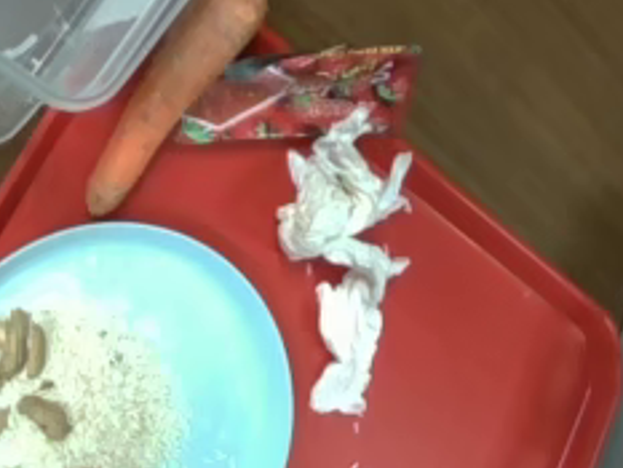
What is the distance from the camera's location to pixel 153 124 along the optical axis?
1.271 feet

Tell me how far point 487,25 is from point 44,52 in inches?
11.09

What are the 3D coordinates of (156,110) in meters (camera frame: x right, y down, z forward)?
(-0.071, -0.056, 0.386)

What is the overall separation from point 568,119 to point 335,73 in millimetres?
214

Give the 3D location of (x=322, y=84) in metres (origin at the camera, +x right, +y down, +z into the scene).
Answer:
(0.004, -0.075, 0.437)

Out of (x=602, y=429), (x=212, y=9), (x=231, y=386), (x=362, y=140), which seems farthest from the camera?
(x=602, y=429)

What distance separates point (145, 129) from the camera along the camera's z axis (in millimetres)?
386

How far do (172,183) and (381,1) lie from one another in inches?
6.65

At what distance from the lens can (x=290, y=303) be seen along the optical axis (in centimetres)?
45.5

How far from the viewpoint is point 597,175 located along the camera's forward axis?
1.952 ft

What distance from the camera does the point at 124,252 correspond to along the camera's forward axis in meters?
0.394

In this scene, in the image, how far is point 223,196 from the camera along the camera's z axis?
17.00 inches

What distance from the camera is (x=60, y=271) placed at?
1.246 ft

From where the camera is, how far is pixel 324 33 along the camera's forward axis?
47.1cm

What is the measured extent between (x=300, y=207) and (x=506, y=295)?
0.165m

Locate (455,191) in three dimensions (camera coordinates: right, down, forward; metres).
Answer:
(0.080, -0.025, 0.501)

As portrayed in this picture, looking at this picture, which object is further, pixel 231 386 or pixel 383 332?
pixel 383 332

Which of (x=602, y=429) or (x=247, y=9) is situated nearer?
(x=247, y=9)

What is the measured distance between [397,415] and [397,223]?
10.8 centimetres

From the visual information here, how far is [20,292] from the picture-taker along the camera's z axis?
1.216 feet

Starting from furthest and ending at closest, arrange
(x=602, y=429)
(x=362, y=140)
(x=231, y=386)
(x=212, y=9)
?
(x=602, y=429)
(x=362, y=140)
(x=231, y=386)
(x=212, y=9)

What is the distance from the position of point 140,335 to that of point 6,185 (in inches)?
3.73

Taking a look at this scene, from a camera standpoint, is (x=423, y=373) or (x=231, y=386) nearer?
(x=231, y=386)
